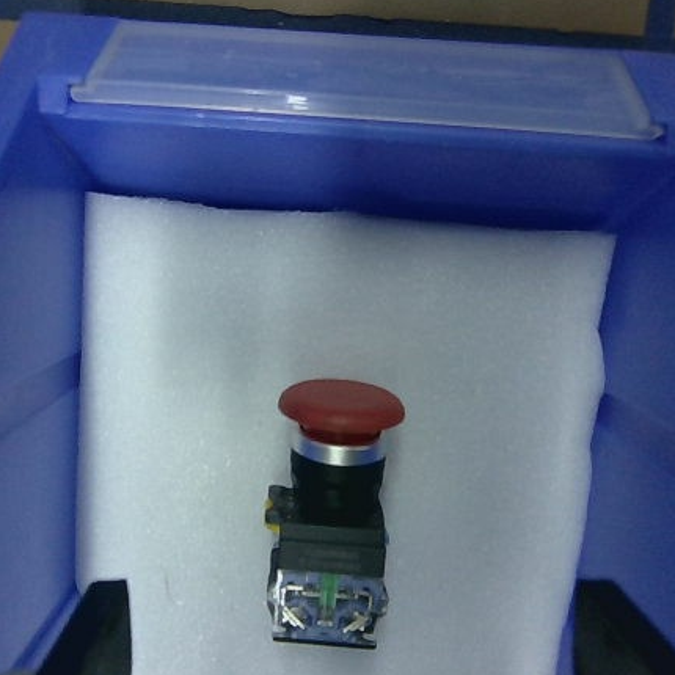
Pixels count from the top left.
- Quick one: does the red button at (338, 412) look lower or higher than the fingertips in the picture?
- Higher
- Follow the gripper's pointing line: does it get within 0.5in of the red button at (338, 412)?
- No
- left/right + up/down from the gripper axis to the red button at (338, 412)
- 0.2cm to the left; 2.8cm up
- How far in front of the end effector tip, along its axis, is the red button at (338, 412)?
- Approx. 5.6cm
